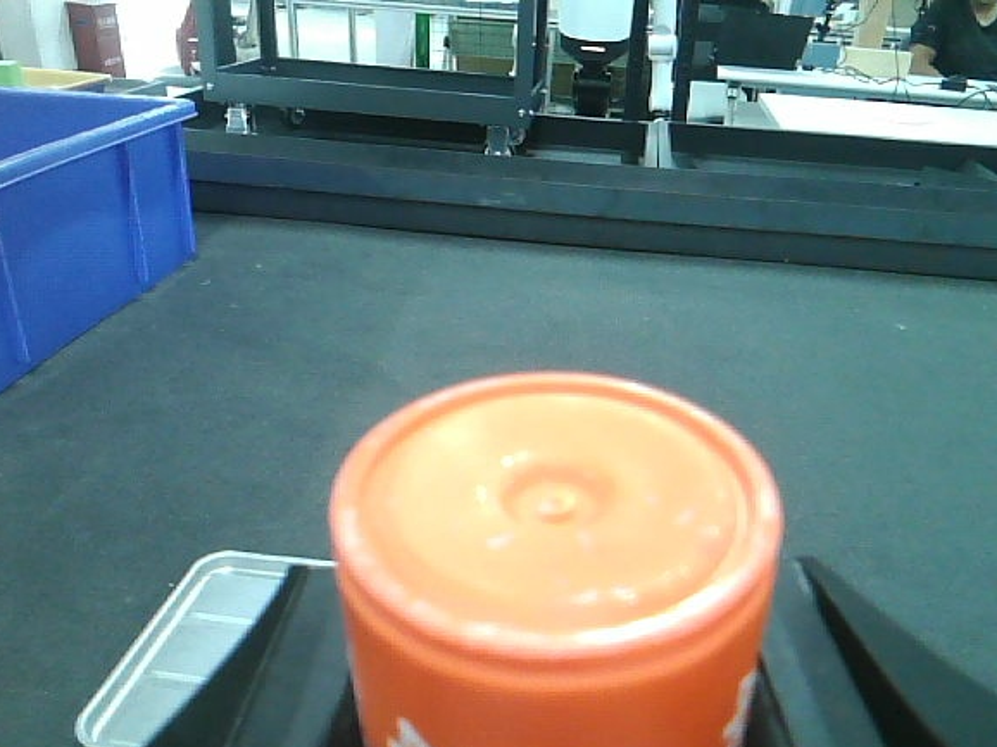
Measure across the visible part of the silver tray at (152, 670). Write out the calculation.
True size ~ 14.4 cm
Edges: (79, 741), (271, 556)
Apparent size = sqrt((271 - 79)**2 + (741 - 556)**2) = 267 px
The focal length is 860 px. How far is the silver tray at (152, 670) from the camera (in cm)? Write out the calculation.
Distance = focal length * true size / apparent size = 860 * 14.4 / 267 = 46.4 cm
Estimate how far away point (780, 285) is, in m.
1.018
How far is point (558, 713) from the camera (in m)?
0.074
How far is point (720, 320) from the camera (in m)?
0.914
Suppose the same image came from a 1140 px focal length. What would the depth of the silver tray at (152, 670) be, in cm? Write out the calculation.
Distance = focal length * true size / apparent size = 1140 * 14.4 / 267 = 61.5 cm
